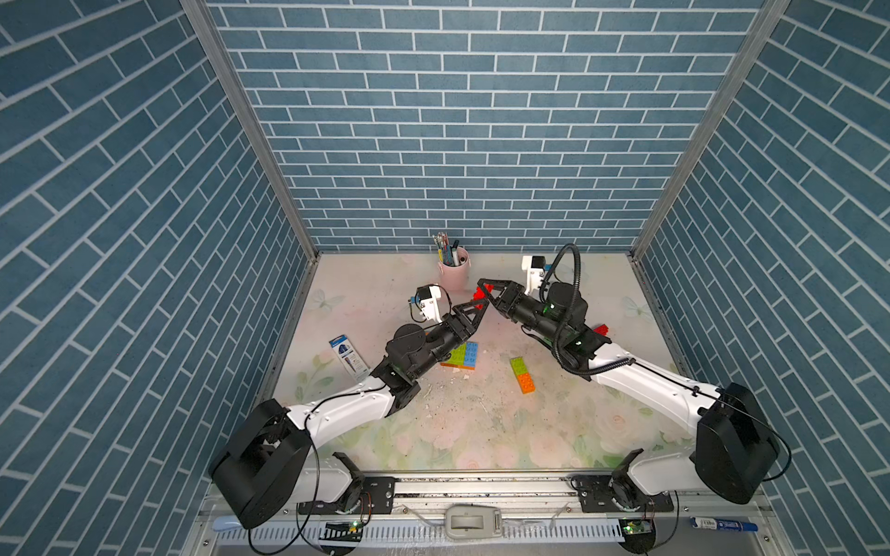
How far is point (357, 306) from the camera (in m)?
1.083
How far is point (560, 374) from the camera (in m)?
0.940
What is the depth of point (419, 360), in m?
0.617
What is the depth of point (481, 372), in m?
0.945
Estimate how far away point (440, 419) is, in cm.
86.3
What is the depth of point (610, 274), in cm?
119.0
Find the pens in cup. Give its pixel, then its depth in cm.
(447, 253), 103.6 cm
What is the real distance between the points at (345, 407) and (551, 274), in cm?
45.5
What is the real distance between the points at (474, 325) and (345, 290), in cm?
61.5
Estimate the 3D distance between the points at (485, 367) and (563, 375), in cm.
21.6
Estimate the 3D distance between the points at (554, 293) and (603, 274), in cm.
67.2
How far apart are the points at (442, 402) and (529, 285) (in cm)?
40.8
